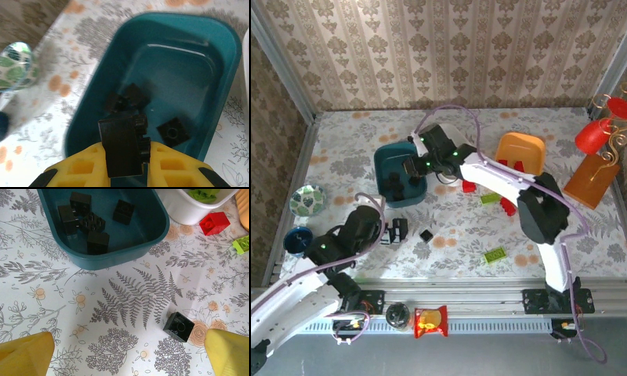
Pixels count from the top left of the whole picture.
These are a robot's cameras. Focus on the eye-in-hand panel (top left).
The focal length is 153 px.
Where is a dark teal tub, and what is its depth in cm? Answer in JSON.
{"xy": [187, 78], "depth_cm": 22.9}
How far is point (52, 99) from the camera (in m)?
0.330
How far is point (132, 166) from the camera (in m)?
0.076
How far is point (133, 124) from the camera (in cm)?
7.7
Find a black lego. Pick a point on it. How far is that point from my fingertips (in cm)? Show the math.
Where the fingertips would meet: pixel (127, 151), depth ≈ 9.3 cm
Black lego: pixel (120, 150), depth ≈ 7.8 cm
Ahead = object depth − fingertip depth = 7.8 − 9.3 = -1.5 cm
Right of the fingertips ≈ -0.4 cm
Down from the fingertips ≈ -0.6 cm
Total distance = √(ahead² + right² + down²) = √((-1.5)² + (-0.4)² + (-0.6)²) = 1.7 cm
